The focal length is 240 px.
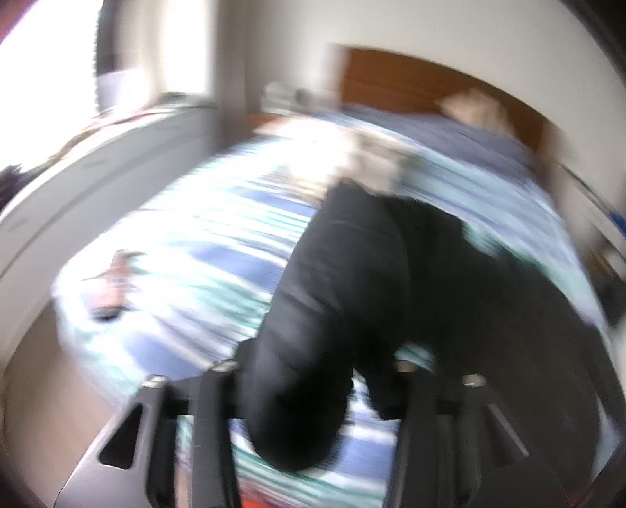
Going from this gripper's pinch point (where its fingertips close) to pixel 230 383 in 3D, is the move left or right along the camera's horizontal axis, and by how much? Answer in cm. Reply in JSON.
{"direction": "left", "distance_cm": 2.9}

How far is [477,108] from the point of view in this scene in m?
1.03

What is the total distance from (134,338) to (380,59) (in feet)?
6.13

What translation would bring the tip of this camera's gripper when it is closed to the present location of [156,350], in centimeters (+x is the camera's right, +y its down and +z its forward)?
(-19.8, 8.3, 11.6)

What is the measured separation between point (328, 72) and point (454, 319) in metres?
1.90

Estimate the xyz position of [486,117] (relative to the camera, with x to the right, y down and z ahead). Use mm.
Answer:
(1115, -903, 1030)

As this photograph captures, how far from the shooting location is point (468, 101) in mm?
1059

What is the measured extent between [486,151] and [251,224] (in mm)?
1372

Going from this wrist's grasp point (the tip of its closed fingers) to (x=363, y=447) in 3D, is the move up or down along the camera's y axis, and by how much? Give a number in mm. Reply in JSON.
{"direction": "down", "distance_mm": 170}

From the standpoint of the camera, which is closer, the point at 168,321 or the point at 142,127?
the point at 168,321

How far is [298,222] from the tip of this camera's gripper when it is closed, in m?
0.35

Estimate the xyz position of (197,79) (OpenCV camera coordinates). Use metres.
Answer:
(-0.878, -1.386, 1.320)

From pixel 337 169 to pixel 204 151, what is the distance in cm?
137.1

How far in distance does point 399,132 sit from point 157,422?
1488mm

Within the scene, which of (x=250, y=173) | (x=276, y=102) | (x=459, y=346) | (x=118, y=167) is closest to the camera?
(x=459, y=346)

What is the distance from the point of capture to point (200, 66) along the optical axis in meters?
1.25

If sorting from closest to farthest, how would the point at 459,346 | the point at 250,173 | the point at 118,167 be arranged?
1. the point at 459,346
2. the point at 250,173
3. the point at 118,167

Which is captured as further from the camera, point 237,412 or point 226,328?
point 226,328

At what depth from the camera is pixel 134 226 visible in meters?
0.42

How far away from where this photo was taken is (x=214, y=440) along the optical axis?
46 millimetres

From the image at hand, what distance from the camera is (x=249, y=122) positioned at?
1665 millimetres

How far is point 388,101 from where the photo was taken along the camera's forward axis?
4.330ft

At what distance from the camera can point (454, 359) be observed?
263mm

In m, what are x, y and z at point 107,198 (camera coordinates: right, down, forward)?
(-1.089, -0.322, 0.915)

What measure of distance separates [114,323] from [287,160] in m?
0.62

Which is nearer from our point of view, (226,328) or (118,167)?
(226,328)

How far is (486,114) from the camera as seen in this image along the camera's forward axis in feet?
3.36
